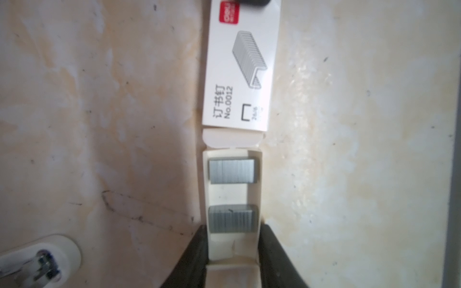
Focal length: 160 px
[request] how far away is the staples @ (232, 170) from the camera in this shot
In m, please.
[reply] About 0.082m.
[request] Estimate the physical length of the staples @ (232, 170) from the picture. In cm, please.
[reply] About 2.4cm.
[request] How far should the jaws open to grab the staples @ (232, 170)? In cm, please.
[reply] About 1.2cm.
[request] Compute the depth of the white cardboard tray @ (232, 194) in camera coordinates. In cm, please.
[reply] About 8.8cm.
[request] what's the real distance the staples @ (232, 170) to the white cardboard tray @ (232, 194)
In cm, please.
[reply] About 1.4cm.
